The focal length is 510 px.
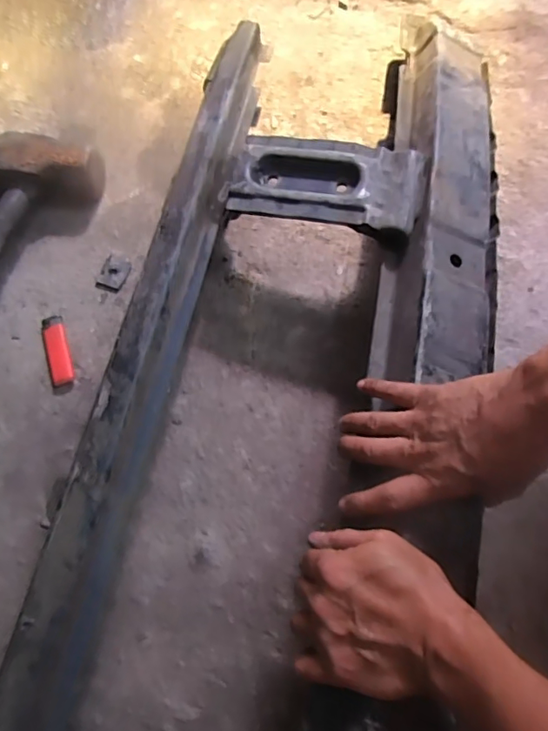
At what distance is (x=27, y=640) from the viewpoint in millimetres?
394

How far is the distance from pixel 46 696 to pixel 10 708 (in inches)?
0.94

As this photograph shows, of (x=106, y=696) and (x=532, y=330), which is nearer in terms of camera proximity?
(x=106, y=696)

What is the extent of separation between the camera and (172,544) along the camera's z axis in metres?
0.504

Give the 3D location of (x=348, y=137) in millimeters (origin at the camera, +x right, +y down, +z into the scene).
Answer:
(96, -294, 663)

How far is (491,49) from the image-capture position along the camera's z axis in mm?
690

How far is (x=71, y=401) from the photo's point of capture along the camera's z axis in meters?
0.551

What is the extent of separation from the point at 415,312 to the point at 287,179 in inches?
7.37

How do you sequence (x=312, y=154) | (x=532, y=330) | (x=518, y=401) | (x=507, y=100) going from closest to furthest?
(x=518, y=401)
(x=312, y=154)
(x=532, y=330)
(x=507, y=100)

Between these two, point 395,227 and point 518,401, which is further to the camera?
point 395,227

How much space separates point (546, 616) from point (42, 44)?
0.914 metres

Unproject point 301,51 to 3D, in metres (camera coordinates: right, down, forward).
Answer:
(0.037, -0.421, 0.691)

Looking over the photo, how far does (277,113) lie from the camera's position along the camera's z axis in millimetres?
671

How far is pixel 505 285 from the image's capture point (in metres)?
0.583

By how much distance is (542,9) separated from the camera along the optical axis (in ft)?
2.282

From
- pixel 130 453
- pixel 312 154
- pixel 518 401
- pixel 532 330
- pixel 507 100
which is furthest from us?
pixel 507 100

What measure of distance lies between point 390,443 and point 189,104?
0.529 metres

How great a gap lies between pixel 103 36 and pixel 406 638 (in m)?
0.800

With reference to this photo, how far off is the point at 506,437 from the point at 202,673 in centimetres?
34.4

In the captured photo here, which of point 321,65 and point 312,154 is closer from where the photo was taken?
point 312,154

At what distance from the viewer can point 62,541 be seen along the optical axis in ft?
1.386

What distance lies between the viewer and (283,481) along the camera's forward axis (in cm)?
52.3

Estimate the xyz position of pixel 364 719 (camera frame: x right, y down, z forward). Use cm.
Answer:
(6.1, 23.9, 34.7)
